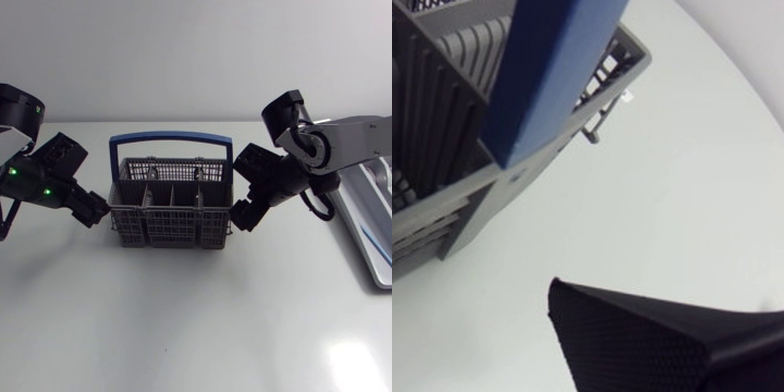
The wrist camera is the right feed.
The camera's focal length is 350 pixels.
Depth estimate for pixel column 427, row 323, please.
a. 2.9 inches
b. 6.2 inches
-> b.
How far off is pixel column 662, row 20 from pixel column 603, row 230?
a. 47.1 inches
b. 93.3 inches
c. 23.8 inches
d. 12.0 inches
-> d.
Please tell me the depth of pixel column 662, row 20 as seen from the camera.
a. 5.0 inches
b. 27.6 inches
c. 8.9 inches
d. 15.7 inches
-> d.
Could you estimate how far pixel column 603, row 230 is from the camera?
a. 9.1 inches
b. 5.5 inches
-> a.
How far from the camera would you say pixel column 663, row 47 is?
a. 14.4 inches
b. 24.1 inches
-> a.
So how far away from us is pixel column 723, row 66 in this picture?
a. 16.9 inches
b. 42.7 inches
c. 26.9 inches
-> a.
What's the distance from my viewpoint to pixel column 438, row 277?
a. 6.6 inches
b. 11.7 inches
-> a.
